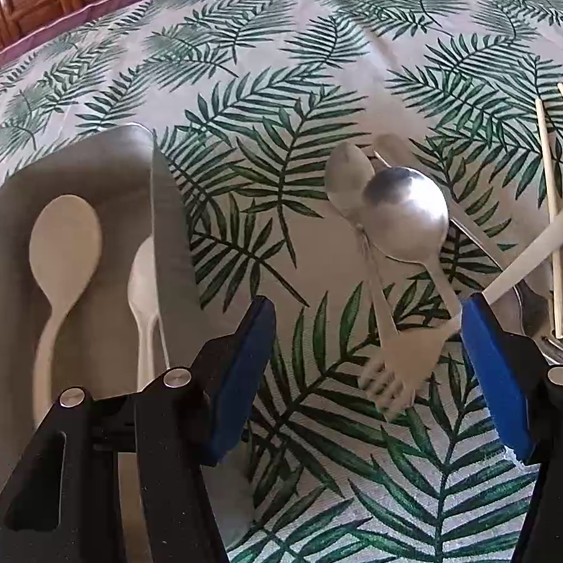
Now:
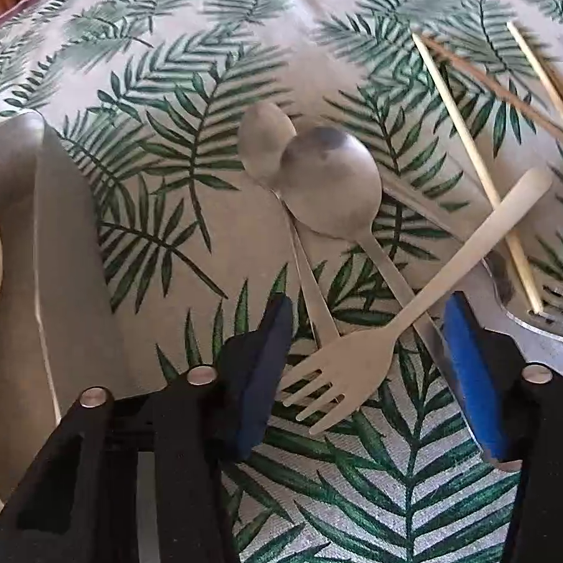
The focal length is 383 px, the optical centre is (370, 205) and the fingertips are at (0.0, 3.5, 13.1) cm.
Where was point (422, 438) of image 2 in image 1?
[460, 433]
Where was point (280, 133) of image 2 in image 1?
[362, 172]
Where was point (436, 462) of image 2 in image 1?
[469, 455]
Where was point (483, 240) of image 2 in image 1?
[517, 270]
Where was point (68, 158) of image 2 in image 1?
[168, 171]
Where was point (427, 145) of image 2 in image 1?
[483, 193]
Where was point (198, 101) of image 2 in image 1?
[284, 134]
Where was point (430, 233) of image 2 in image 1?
[481, 268]
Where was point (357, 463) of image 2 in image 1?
[405, 449]
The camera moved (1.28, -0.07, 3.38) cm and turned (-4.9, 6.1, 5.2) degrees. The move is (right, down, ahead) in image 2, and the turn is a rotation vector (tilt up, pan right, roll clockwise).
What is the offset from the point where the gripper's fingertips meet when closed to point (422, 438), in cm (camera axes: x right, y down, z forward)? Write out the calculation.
In image 1: (460, 433)
Lens distortion: too large to triangulate
Estimated depth ≈ 11.7 cm
Right of the camera ≈ 1.8 cm
Down from the camera ≈ 8.2 cm
Offset = (right, down, depth) - fingertips = (1.8, 8.2, 11.7) - (0.0, 3.5, 13.1) = (1.8, 4.7, -1.4) cm
Between the fingers? no
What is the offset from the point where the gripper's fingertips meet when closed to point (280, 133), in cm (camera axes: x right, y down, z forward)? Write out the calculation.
In image 1: (362, 172)
Lens distortion: too large to triangulate
Estimated depth ≈ 17.0 cm
Right of the camera = (x - centre x) × depth / focal length = (280 - 370) × 17.0 / 383 = -4.0 cm
Down from the camera = (y - centre y) × depth / focal length = (133 - 205) × 17.0 / 383 = -3.2 cm
Offset = (right, down, depth) - fingertips = (-4.0, -3.2, 17.0) - (0.0, 3.5, 13.1) = (-4.0, -6.7, 3.9) cm
Between the fingers? no
